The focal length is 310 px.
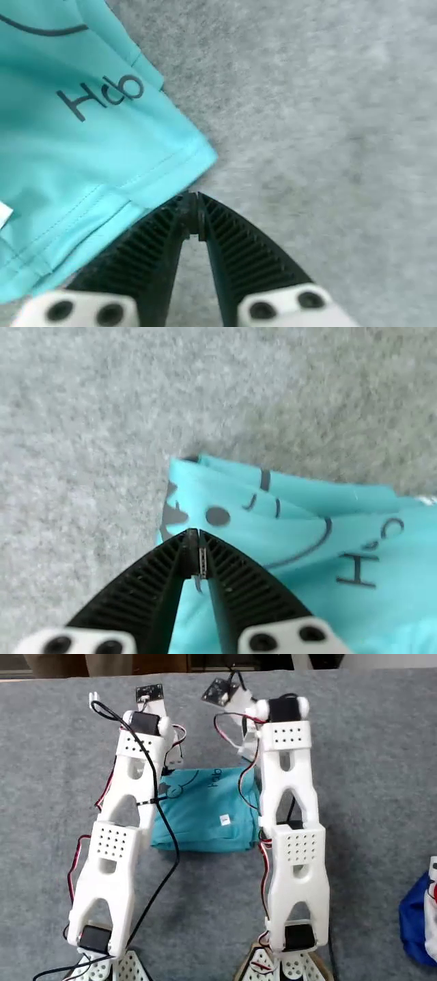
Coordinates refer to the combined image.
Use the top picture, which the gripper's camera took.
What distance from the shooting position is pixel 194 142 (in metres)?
0.190

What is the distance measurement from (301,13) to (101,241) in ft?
0.606

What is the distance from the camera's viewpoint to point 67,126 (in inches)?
6.89

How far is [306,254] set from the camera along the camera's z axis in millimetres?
234

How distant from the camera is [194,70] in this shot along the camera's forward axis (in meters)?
0.183

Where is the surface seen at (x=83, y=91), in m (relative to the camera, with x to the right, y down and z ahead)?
(-0.072, -0.038, 0.171)

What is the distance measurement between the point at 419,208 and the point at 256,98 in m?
0.159

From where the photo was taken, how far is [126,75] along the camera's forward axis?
0.171m

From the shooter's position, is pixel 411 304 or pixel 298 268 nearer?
pixel 298 268

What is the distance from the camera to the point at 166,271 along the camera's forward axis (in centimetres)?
9.8

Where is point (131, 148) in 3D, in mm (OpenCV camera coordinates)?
(-49, -6, 184)

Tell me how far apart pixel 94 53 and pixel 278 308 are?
150mm

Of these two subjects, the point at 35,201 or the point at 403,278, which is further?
the point at 403,278

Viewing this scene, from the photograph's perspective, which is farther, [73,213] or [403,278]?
[403,278]

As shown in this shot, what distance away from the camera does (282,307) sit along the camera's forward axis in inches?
2.88

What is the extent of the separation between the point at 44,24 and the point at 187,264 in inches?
6.59

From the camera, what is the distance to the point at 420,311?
0.272m

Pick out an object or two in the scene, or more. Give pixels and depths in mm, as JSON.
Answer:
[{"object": "shirt", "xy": [83, 150], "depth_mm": 179}]
